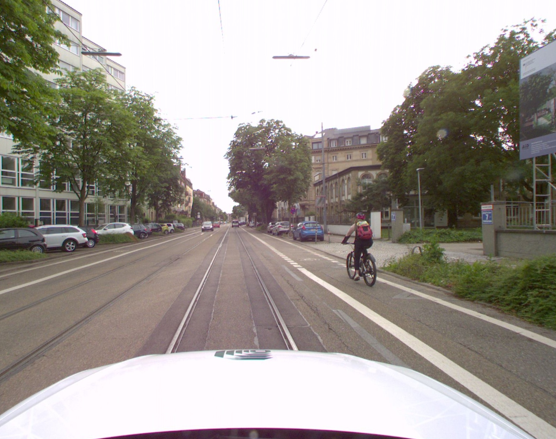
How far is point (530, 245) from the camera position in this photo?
40.0 feet

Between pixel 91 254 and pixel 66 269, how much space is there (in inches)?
237

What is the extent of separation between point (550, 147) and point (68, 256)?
1917cm

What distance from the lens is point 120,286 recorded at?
25.6 ft

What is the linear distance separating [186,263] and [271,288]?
5535 millimetres

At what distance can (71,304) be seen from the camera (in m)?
6.01

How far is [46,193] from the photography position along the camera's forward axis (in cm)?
3289

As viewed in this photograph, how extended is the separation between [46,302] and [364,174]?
1668 inches

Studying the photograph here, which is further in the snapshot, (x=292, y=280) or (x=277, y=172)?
(x=277, y=172)

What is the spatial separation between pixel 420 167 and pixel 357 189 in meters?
15.8

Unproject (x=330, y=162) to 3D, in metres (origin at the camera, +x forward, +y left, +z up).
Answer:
(73.71, -10.45, 11.68)

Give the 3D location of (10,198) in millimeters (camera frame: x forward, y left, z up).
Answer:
(30307, 25776, 1978)

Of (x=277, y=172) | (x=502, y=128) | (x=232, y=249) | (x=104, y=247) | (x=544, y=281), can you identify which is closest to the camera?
(x=544, y=281)

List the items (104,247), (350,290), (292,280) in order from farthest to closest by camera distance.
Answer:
1. (104,247)
2. (292,280)
3. (350,290)

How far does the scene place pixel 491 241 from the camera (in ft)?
44.7

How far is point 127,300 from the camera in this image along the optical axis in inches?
249

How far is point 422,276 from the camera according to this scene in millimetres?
9355

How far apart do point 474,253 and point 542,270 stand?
8.87m

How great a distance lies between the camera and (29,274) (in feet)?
32.4

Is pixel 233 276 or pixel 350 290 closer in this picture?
pixel 350 290

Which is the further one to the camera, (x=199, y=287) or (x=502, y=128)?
(x=502, y=128)

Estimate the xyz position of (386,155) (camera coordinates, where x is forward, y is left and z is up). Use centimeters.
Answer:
(3871, -1142, 683)

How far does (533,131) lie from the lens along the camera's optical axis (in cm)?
1258
